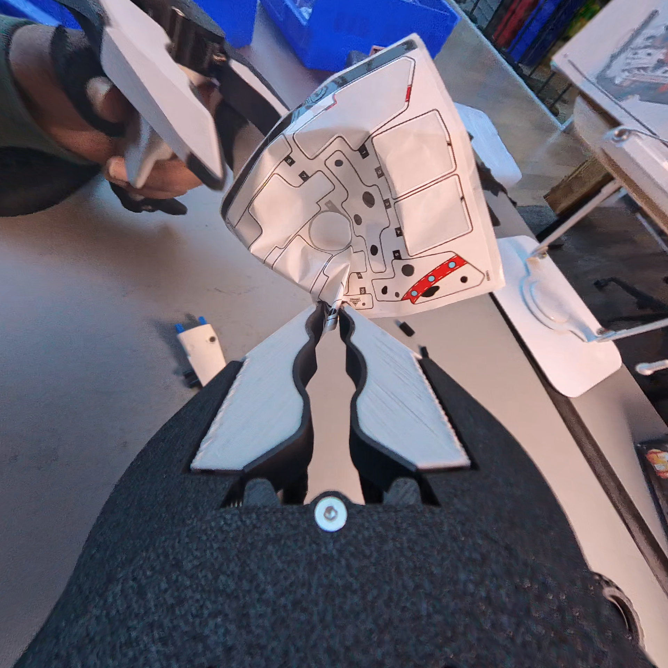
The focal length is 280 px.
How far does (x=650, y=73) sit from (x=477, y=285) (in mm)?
305

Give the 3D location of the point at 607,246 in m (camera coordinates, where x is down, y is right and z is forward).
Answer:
(-0.682, 2.141, 2.193)

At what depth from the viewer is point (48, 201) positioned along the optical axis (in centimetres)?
22.1

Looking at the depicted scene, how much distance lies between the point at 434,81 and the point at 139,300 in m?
0.23

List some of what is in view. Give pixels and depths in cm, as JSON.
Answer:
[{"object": "grey table", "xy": [90, 289], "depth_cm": 20.9}, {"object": "white sticker sheet", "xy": [365, 202], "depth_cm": 12.1}]

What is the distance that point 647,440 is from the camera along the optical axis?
0.33 meters

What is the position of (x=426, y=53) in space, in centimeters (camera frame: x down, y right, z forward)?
(-10.1, 3.3, 10.1)

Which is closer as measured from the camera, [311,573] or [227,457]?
[311,573]

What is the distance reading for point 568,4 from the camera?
9.854 feet

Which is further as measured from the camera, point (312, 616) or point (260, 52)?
point (260, 52)

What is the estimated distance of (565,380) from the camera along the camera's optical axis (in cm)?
33.2

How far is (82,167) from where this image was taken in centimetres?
23.4

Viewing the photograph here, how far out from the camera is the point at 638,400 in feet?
1.20

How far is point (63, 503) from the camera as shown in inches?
6.19

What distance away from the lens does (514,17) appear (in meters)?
3.42

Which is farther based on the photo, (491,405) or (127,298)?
(491,405)

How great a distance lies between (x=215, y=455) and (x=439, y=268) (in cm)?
11.0

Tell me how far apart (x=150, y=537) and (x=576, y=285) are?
237.3cm
